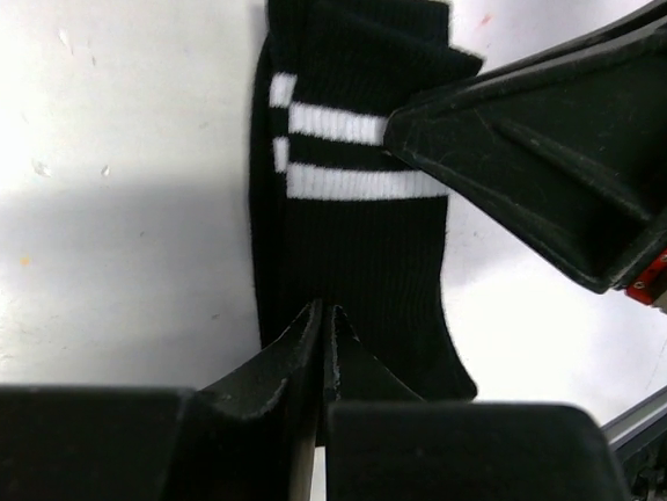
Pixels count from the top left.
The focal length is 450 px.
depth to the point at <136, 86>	126 mm
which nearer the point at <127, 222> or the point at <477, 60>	the point at <127, 222>
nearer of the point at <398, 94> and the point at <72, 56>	the point at <72, 56>
